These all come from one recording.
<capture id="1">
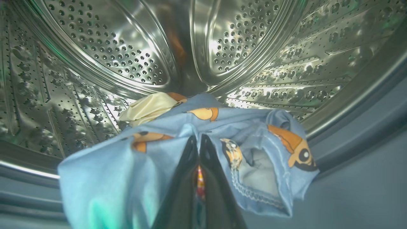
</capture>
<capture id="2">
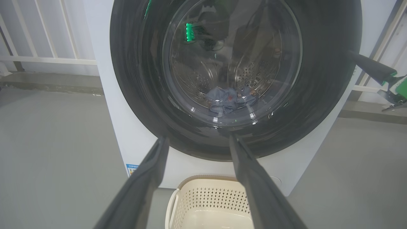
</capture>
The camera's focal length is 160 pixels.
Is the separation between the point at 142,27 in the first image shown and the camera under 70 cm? yes
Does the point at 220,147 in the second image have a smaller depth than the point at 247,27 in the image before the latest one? no
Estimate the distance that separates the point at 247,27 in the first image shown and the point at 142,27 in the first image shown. around 20 cm
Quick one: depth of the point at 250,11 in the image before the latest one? around 28 cm
